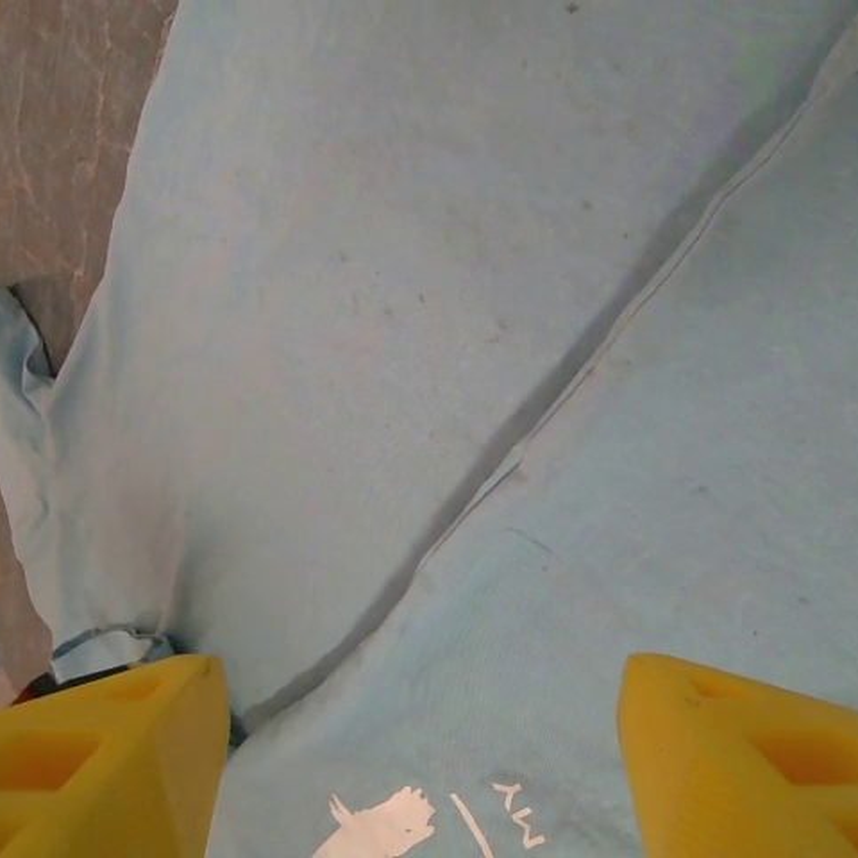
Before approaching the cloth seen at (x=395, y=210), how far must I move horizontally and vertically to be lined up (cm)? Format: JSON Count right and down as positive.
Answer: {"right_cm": -0.8, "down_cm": -3.7}
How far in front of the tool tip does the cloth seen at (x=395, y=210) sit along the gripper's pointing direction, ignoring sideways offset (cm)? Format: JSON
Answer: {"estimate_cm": 15.7}
